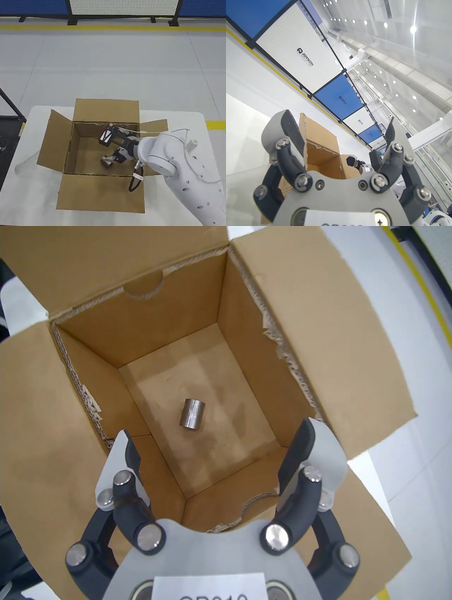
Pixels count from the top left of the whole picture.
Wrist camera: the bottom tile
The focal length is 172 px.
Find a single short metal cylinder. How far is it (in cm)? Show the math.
Position in the image: (192, 413)
Edges: (188, 430), (196, 399)
Apparent size = sqrt((196 - 188)**2 + (430 - 399)**2) = 32 px
True size ~ 5.3 cm
Distance = focal length * true size / apparent size = 172 * 5.3 / 32 = 28.5 cm
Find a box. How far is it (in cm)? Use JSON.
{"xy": [318, 343], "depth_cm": 19.6}
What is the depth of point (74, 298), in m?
0.171
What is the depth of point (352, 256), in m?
1.162
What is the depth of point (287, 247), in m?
0.199
